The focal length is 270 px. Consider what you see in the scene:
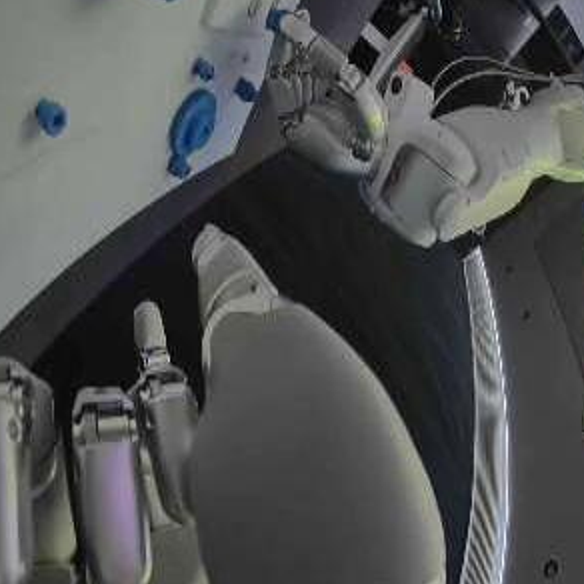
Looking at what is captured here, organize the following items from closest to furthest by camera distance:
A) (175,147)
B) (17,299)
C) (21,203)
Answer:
(21,203) < (17,299) < (175,147)

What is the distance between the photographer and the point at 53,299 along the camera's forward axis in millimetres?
197

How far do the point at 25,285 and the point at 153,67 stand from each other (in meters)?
0.164

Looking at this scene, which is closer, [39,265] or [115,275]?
[39,265]

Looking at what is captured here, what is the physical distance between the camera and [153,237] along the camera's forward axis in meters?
0.347

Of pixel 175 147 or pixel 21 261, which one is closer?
pixel 21 261

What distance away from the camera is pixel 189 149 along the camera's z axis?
10.07 inches

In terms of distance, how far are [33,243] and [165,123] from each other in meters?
0.141

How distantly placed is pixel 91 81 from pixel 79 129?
2.7cm

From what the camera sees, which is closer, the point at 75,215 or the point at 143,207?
the point at 75,215

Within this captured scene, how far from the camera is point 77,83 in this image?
0.338ft

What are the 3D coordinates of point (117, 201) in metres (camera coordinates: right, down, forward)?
(-0.155, -0.075, 0.212)

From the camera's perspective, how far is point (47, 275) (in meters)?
0.162

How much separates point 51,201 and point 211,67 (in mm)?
161

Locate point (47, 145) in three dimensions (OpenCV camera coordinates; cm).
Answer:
(-12.9, -7.7, 10.5)

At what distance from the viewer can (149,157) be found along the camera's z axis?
22.3 centimetres

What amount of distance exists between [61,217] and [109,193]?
5.2 cm

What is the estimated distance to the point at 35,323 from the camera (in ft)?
0.594

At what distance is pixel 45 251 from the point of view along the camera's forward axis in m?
0.148

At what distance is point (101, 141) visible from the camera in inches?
5.94

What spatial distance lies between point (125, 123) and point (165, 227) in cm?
21.3

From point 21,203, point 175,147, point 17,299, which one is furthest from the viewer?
point 175,147

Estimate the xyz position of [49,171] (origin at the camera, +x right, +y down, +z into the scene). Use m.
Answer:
(-0.140, -0.069, 0.117)
